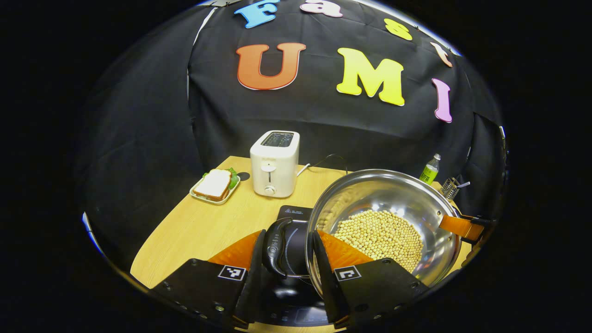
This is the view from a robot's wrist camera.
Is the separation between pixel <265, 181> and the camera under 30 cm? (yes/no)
no
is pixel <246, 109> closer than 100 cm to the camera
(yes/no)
yes
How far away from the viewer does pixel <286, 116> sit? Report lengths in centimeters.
58.7 cm
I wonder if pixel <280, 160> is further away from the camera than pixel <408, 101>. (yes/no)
no
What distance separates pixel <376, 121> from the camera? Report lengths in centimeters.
56.5 cm
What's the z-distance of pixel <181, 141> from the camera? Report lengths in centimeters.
53.1 cm
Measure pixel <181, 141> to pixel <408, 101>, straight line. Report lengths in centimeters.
110.0 cm
